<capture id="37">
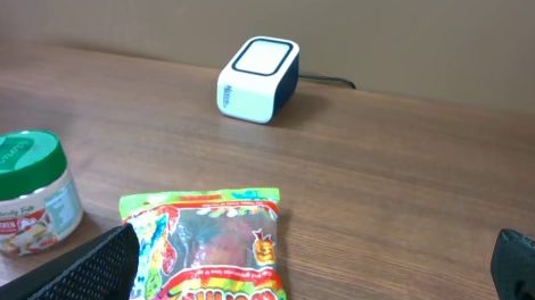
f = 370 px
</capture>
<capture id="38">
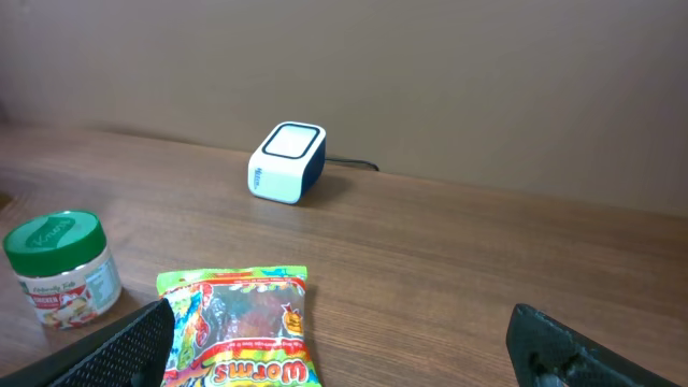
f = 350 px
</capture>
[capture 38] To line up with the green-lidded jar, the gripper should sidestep left.
